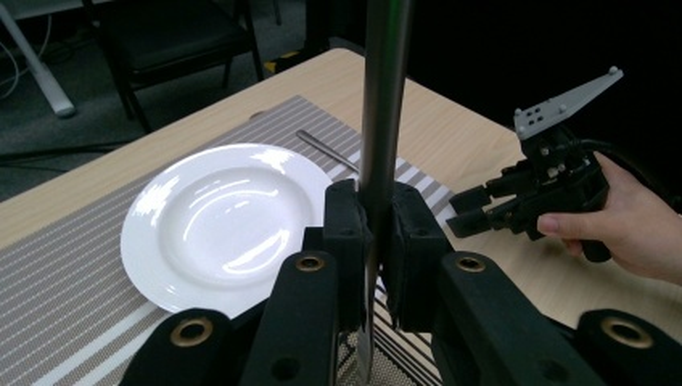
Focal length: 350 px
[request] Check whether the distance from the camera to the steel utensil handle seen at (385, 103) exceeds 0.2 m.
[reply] no
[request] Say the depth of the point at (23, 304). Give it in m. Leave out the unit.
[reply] 0.311
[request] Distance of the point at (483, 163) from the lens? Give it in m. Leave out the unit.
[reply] 0.469
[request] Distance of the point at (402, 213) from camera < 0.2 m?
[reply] yes
